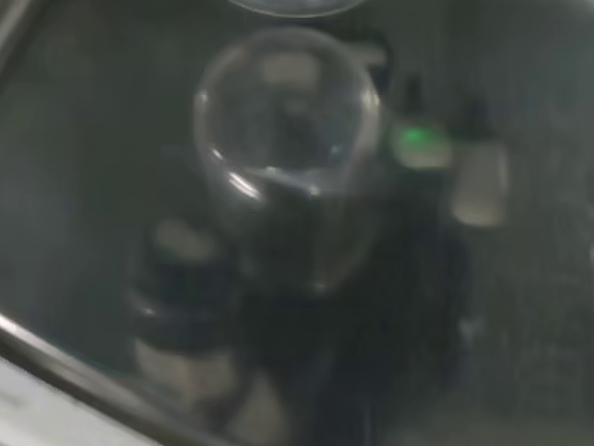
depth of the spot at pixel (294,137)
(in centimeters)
19.8 cm

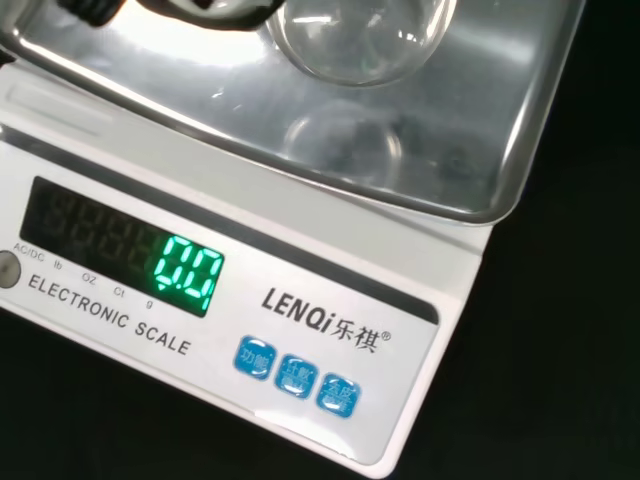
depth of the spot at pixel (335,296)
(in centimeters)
21.1 cm

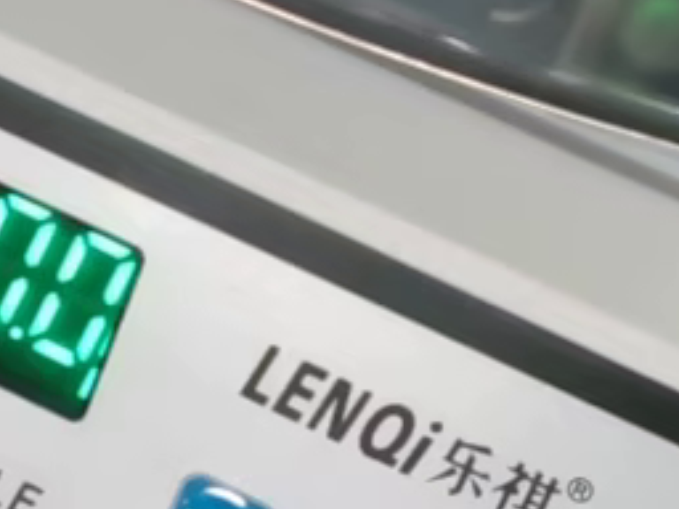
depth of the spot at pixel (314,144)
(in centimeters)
20.4 cm

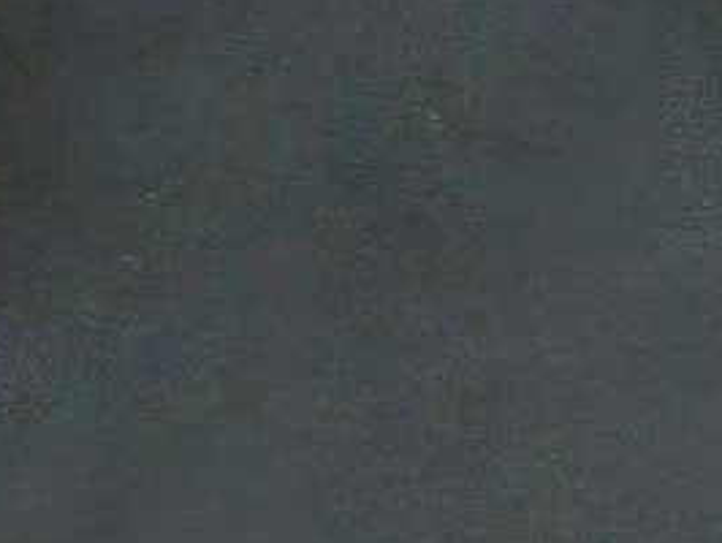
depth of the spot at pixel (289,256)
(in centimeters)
31.8 cm

